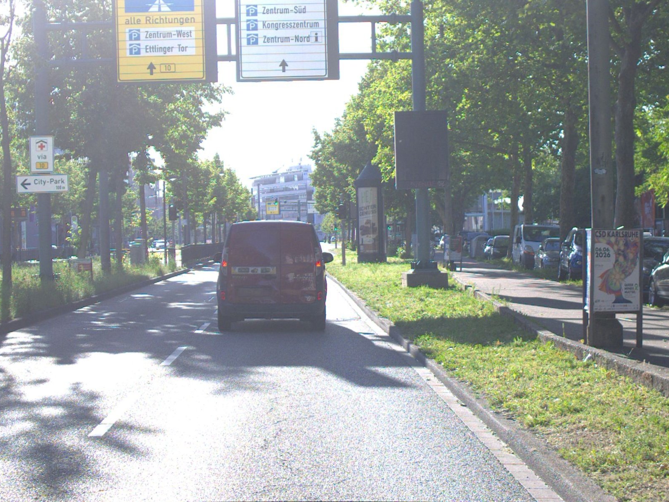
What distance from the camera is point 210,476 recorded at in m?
9.18

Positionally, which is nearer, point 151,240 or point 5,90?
point 5,90

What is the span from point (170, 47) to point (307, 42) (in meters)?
3.37

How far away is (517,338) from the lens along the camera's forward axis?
1880 centimetres

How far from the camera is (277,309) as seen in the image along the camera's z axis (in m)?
21.9

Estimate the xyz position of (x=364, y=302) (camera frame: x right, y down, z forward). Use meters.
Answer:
(0.73, 1.22, 34.27)

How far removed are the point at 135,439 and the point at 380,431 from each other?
1.90 m

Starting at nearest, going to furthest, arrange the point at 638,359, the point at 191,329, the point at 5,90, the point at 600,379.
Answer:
the point at 600,379
the point at 638,359
the point at 191,329
the point at 5,90

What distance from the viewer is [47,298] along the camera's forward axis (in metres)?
25.8

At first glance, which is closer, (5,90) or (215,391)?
(215,391)

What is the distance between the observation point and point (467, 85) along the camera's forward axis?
41.4 meters

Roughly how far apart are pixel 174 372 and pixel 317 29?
2025 centimetres

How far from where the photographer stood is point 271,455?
33.5 feet

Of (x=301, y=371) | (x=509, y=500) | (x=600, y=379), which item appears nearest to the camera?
(x=509, y=500)

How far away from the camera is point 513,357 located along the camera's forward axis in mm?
16113

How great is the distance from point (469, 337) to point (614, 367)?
581 cm

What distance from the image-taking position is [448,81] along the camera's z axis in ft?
137

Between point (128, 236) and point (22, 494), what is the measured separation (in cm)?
4224

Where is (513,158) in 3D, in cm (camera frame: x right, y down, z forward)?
(802, -411, 6429)

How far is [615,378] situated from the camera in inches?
511

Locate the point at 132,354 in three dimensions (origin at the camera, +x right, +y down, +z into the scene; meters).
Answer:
(-2.69, 1.36, 19.02)

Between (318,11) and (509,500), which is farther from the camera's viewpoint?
(318,11)

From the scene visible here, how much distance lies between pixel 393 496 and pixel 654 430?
2276 millimetres
